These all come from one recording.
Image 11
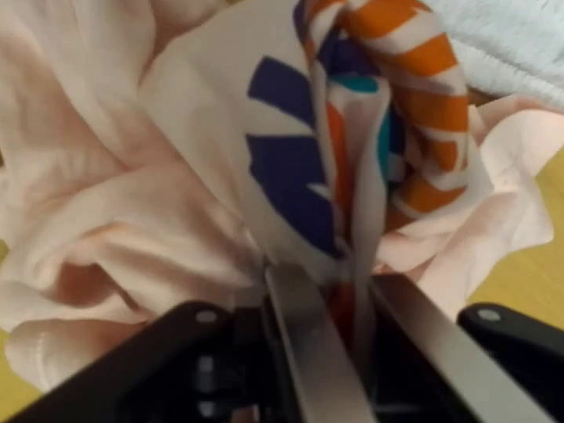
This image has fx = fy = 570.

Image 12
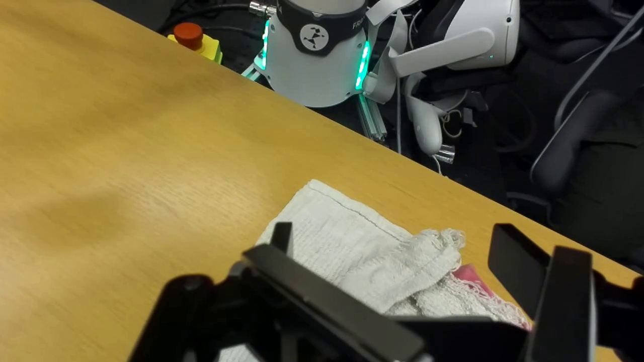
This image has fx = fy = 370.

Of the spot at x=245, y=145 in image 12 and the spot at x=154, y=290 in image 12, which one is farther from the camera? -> Probably the spot at x=245, y=145 in image 12.
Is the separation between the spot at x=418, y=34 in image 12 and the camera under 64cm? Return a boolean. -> true
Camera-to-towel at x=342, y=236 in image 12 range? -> Roughly 36.0cm from the viewpoint.
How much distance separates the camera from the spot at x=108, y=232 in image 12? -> Looks like 33.3cm.
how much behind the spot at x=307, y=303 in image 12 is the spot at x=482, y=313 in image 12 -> Approximately 16.4cm.
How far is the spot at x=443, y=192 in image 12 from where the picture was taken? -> 41.2cm, roughly.
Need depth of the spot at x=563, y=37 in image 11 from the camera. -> Approximately 23.4cm.
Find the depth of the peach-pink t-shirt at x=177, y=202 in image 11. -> 16.5cm, roughly.
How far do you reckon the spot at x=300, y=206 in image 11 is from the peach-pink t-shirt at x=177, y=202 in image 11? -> Roughly 4.3cm.
